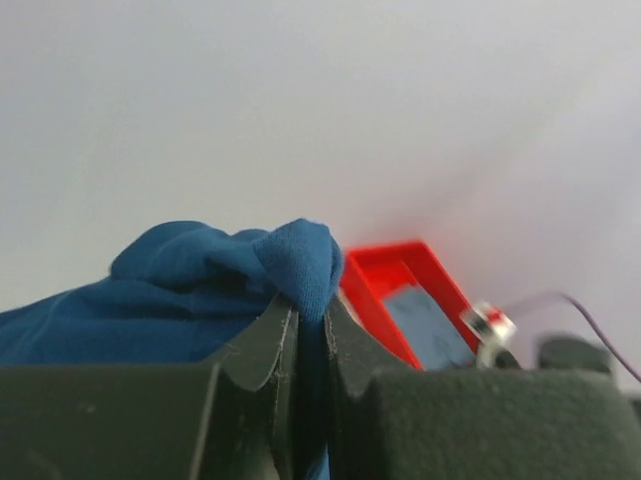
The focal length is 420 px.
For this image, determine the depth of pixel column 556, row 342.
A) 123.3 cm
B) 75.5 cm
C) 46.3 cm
C)
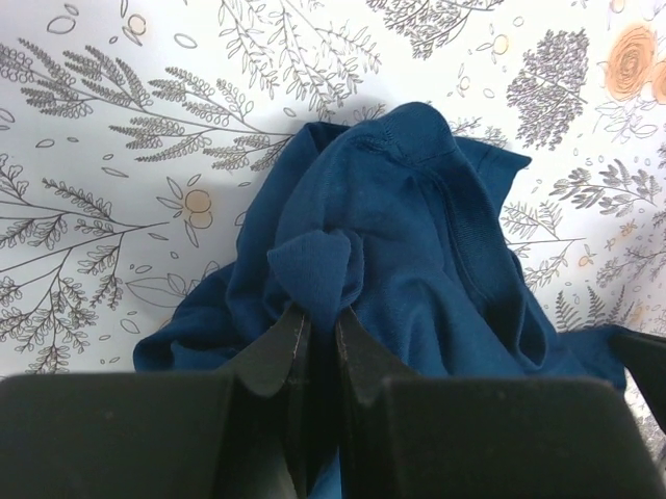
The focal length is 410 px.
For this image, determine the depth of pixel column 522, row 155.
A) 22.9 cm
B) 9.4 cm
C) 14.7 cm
A)
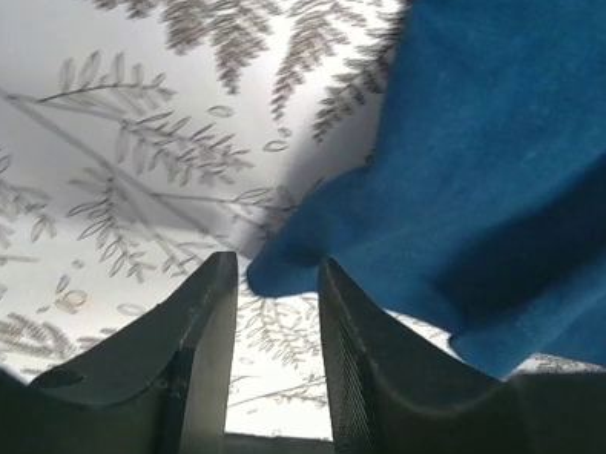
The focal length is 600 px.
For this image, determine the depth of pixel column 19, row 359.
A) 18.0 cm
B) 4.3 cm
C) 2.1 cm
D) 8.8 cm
A)
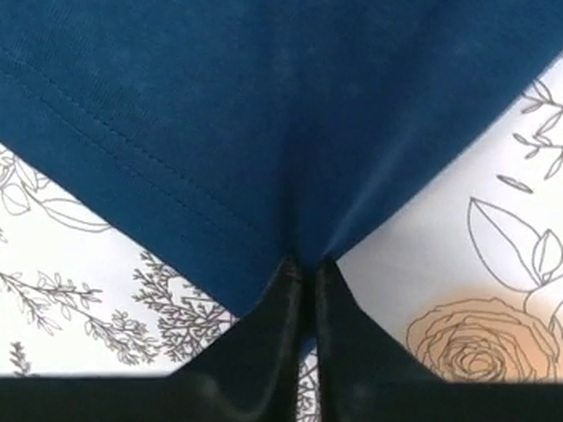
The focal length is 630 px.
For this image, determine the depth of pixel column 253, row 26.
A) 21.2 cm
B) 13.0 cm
B)
